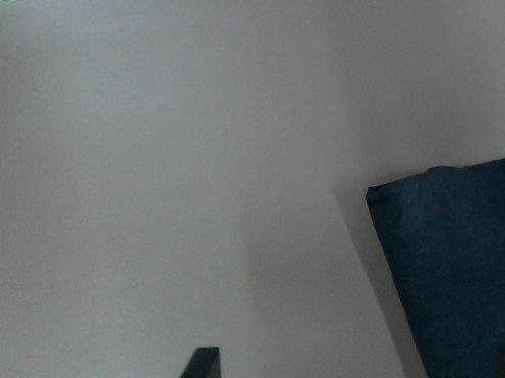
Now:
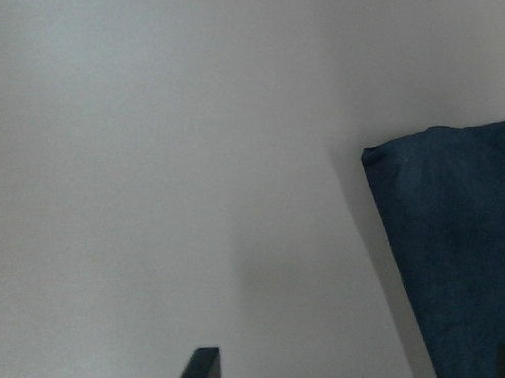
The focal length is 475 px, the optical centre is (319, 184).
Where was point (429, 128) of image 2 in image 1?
[430, 168]
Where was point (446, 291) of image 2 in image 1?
[447, 328]
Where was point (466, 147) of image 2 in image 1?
[467, 187]
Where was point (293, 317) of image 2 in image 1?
[301, 354]
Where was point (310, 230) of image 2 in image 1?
[317, 268]
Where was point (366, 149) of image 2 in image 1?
[371, 188]
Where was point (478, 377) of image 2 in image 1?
out of view
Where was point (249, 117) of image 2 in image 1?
[259, 158]
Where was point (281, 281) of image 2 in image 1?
[290, 318]
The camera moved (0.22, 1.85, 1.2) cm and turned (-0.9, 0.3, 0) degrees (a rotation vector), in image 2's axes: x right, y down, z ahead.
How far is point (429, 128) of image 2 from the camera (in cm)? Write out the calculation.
Same point in image 1: (430, 168)
Lens distortion: small
Corrected for the turn = (430, 168) rotated by (0.9, -0.3, 0) degrees = (427, 161)
Parallax in y = 161 - 128 = 33 px
Pixels from centre = 161 - 184 = -23 px
Depth = (focal length · move down - pixels from centre · move ahead) / parallax = (475 · 1.85 - (-23) · 1.2) / 33 = (878.75 - (-27.6)) / 33 = 906.35 / 33 = 27.5 cm
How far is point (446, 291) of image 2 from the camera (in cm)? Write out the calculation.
Same point in image 1: (447, 328)
Lens distortion: small
Corrected for the turn = (447, 328) rotated by (0.9, -0.3, 0) degrees = (444, 320)
Parallax in y = 320 - 291 = 29 px
Pixels from centre = 320 - 184 = 136 px
Depth = (focal length · move down - pixels from centre · move ahead) / parallax = (475 · 1.85 - 136 · 1.2) / 29 = (878.75 - 163.2) / 29 = 715.55 / 29 = 24.7 cm
